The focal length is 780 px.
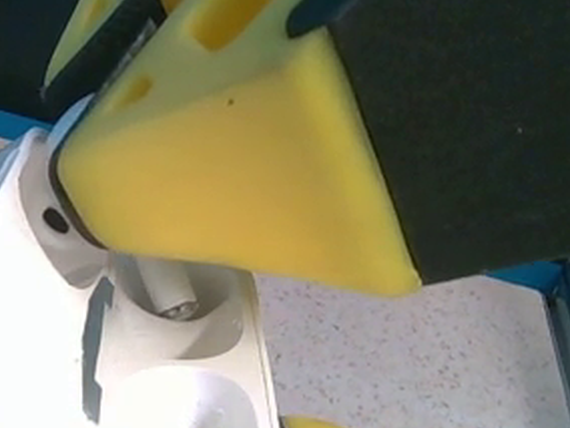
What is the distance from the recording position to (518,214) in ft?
0.28

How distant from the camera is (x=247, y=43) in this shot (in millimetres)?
73

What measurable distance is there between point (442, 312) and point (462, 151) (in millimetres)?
545

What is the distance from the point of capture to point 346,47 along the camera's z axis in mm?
66

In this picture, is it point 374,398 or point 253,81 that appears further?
point 374,398

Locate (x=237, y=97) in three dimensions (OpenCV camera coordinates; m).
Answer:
(-0.004, -0.011, 0.071)

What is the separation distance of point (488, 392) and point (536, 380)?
4.4cm

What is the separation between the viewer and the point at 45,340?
74mm

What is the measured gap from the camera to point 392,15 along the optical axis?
0.217ft

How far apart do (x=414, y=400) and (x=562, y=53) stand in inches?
18.19

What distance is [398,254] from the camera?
3.27 inches

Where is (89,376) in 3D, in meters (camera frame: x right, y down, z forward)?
(-0.020, 0.017, 0.078)

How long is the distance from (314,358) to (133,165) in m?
0.45

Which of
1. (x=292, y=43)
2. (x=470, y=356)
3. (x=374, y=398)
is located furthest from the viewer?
(x=470, y=356)

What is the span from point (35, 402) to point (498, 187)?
4.9cm

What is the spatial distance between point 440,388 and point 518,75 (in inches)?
18.87

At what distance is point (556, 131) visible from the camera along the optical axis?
0.08m

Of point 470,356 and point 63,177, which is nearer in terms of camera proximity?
point 63,177

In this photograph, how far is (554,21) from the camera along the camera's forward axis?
0.235 feet

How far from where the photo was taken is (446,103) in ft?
0.24

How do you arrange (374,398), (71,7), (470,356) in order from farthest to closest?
1. (71,7)
2. (470,356)
3. (374,398)

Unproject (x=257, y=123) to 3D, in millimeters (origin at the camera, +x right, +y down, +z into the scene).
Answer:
(-3, -8, 72)

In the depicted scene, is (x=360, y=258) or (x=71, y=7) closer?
(x=360, y=258)
